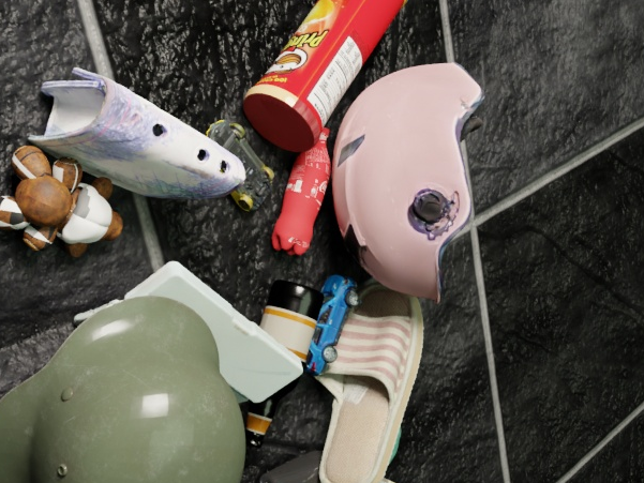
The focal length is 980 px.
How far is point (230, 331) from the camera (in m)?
0.923
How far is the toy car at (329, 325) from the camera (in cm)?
111.7
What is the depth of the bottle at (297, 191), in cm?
106.9
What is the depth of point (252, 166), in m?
0.990
